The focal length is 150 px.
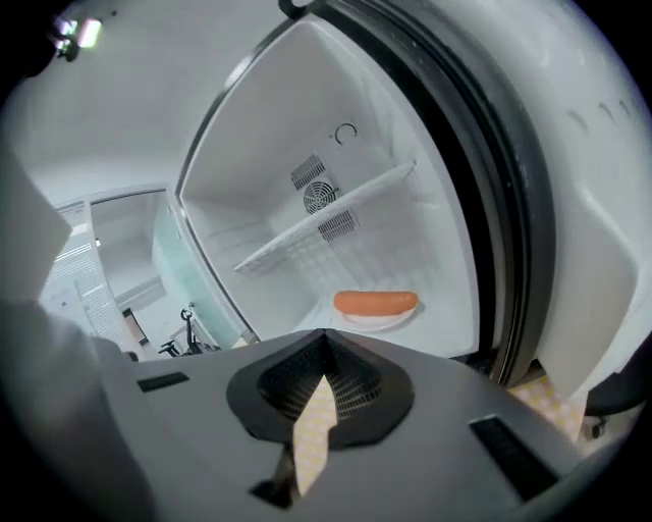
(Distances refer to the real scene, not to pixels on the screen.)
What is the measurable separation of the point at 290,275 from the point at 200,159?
329mm

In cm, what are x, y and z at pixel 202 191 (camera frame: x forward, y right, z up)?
(23.8, -24.6, 12.9)

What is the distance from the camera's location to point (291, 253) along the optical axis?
427mm

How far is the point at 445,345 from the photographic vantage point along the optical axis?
0.140m

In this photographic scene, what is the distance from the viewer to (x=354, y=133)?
239 millimetres

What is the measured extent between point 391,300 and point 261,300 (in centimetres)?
27.0

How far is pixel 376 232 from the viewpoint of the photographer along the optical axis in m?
0.309

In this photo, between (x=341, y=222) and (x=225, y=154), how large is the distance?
257mm

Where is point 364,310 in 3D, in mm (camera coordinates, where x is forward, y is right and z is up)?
(270, 67, -98)

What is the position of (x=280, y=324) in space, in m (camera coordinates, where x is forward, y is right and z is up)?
(0.338, -0.112, -0.160)

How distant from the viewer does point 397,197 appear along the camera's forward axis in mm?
264

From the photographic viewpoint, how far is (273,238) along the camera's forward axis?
40.7 centimetres

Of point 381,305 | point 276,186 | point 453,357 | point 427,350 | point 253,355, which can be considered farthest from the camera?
point 276,186

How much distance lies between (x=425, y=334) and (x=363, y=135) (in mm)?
338

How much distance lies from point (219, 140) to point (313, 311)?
418 millimetres

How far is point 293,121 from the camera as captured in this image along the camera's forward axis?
20.2cm

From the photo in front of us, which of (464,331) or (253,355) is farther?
(464,331)

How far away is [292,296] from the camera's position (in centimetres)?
39.7

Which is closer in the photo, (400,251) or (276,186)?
(400,251)

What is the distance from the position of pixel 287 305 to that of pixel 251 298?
0.100 metres

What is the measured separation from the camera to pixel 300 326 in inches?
14.13

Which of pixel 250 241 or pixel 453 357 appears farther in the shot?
pixel 250 241

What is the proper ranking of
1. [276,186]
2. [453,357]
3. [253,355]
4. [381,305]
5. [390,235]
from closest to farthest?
[253,355]
[453,357]
[381,305]
[390,235]
[276,186]
